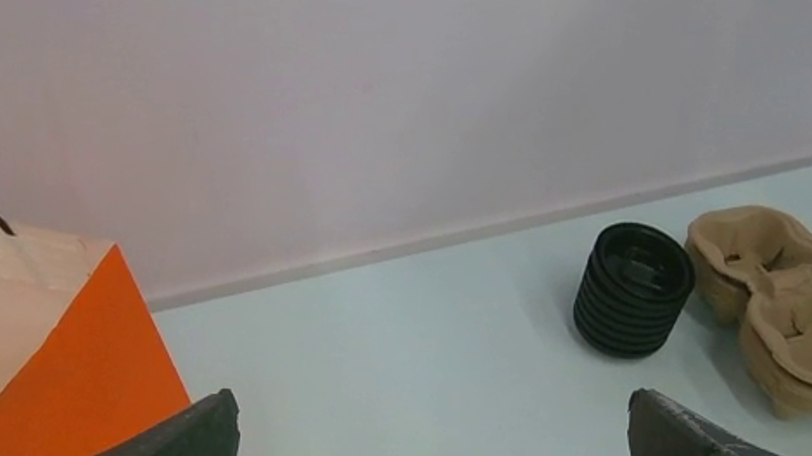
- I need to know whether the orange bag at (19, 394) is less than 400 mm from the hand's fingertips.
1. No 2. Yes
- 2. Yes
